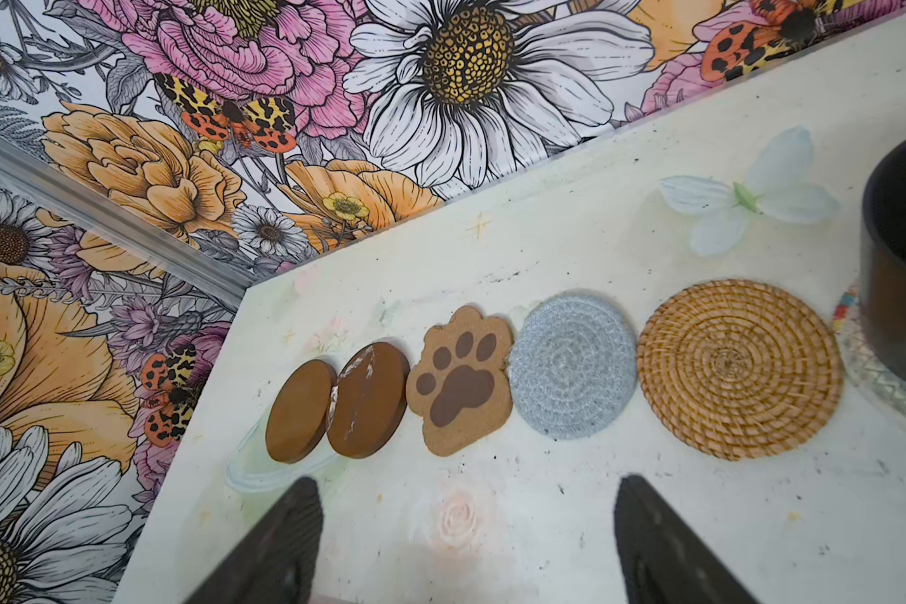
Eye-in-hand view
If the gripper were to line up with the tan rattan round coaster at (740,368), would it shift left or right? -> right
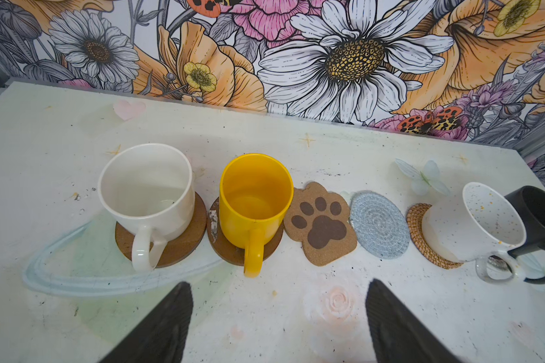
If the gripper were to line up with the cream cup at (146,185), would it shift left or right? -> left
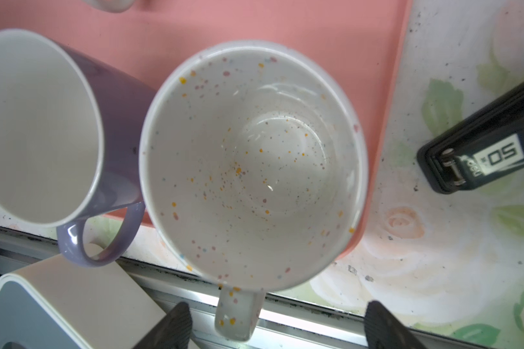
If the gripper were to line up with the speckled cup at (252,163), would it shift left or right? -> left
